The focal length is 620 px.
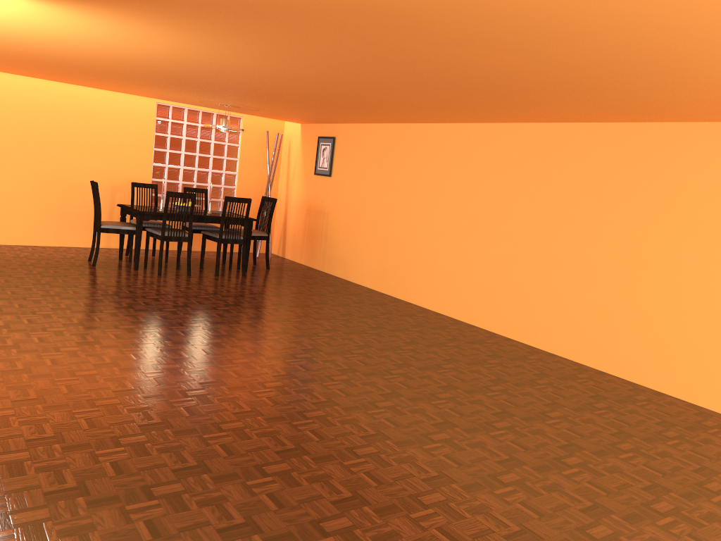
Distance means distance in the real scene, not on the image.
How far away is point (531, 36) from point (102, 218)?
596 centimetres

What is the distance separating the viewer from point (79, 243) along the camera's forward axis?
6.99m

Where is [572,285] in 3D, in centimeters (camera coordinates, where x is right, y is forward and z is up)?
(156, 458, -11)

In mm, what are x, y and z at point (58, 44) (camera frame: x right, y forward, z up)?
(-1843, 3815, 1383)

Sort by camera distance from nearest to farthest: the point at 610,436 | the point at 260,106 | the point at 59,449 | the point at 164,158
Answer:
1. the point at 59,449
2. the point at 610,436
3. the point at 260,106
4. the point at 164,158

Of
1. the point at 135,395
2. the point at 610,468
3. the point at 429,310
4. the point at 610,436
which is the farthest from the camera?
the point at 429,310

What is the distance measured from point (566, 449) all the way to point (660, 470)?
40 cm

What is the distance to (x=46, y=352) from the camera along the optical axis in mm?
3374

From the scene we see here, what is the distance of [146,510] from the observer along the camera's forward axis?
6.54 ft

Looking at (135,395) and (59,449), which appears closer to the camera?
(59,449)

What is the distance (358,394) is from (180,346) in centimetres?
119

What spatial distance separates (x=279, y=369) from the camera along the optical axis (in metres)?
3.56

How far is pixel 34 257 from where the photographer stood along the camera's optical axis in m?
6.06

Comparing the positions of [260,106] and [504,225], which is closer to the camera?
[504,225]

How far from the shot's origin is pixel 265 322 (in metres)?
4.61

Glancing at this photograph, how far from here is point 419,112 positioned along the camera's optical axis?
5.09m

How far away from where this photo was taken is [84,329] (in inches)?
153

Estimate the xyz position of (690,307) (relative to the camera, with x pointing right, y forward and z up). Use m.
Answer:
(2.05, 3.88, -0.23)

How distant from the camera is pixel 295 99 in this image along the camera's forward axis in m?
5.26

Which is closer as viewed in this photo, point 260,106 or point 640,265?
point 640,265

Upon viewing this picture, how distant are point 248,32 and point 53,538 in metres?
2.16

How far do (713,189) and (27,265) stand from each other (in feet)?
17.9

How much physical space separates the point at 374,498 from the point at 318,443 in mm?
469
